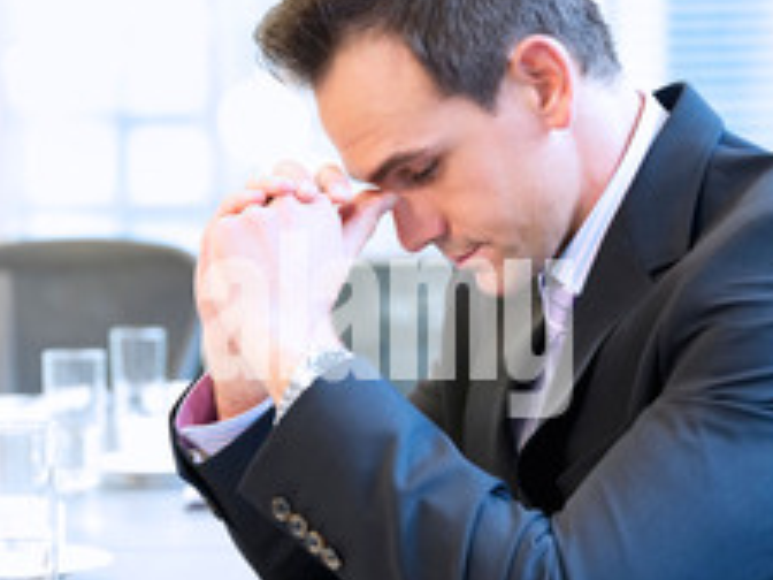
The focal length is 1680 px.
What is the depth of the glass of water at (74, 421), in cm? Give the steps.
Endpoints: (73, 348), (73, 494)
Real size ≈ 20.2 cm
Size in pixels = 494 - 348 = 146 px
Distance = focal length × real size / size in pixels = 1680 × 20.2 / 146 = 232.4 cm
